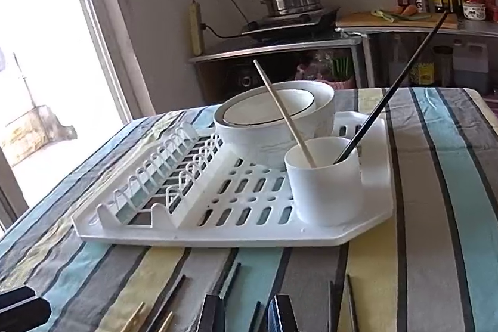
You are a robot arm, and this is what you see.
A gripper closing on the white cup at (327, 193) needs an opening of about 0.062 m.
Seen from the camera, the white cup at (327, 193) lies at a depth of 0.310 m.
